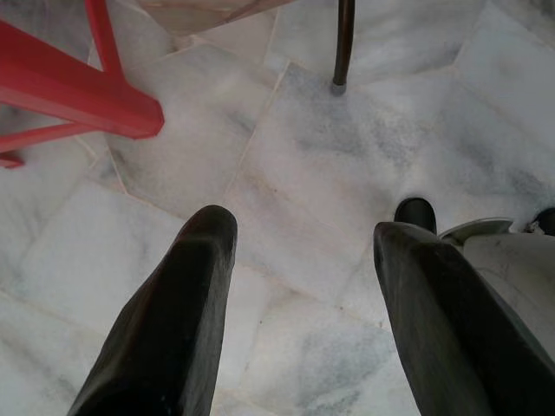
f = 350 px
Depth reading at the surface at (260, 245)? 26 inches
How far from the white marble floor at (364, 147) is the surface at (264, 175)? 7 inches
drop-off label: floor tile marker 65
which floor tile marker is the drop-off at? the drop-off is at floor tile marker 65.
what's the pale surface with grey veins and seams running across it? a marble tile floor
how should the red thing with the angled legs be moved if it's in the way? grip it firmly by a leg or crossbar and slide it slowly so it doesn't tip.
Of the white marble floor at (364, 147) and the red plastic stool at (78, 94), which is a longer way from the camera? the white marble floor
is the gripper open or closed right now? it's open
